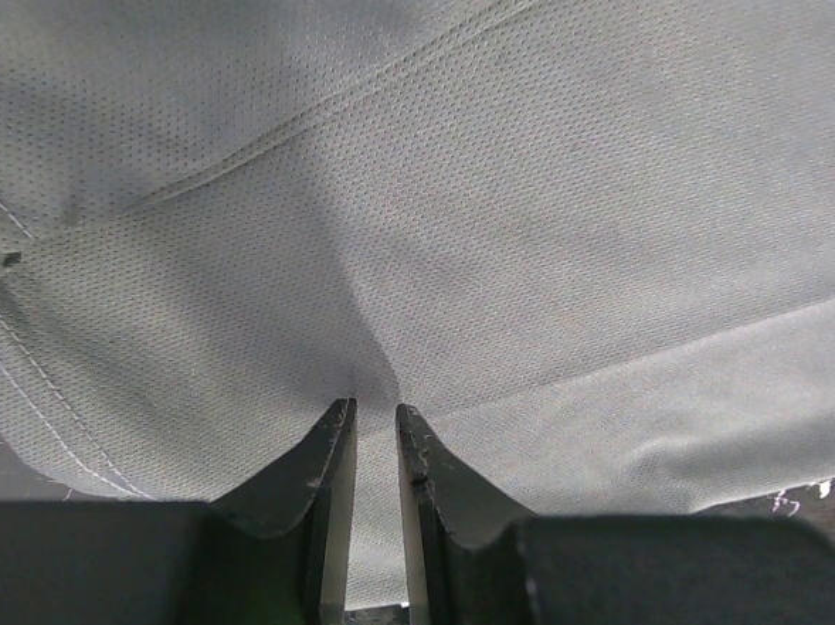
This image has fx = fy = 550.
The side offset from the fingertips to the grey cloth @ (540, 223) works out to 0.039 m right.
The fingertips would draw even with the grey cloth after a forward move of 0.026 m.
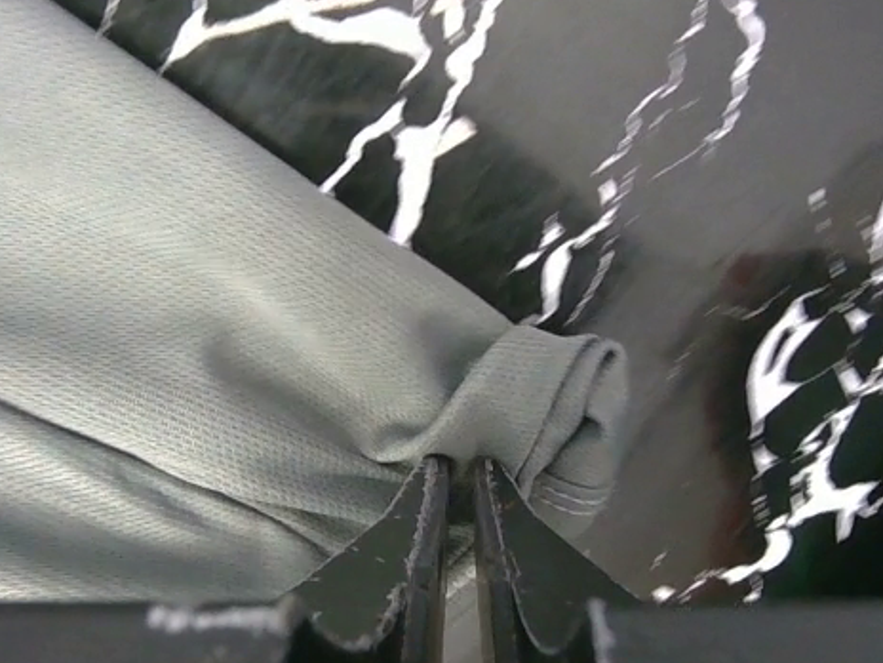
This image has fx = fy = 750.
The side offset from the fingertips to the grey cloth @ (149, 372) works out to 0.056 m left.
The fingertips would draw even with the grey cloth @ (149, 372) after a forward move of 0.007 m.
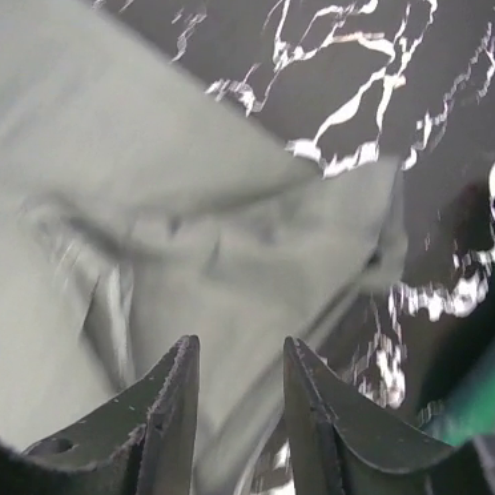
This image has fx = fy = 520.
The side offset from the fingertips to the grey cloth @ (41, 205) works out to 0.104 m left.
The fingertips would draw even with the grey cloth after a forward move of 0.123 m.
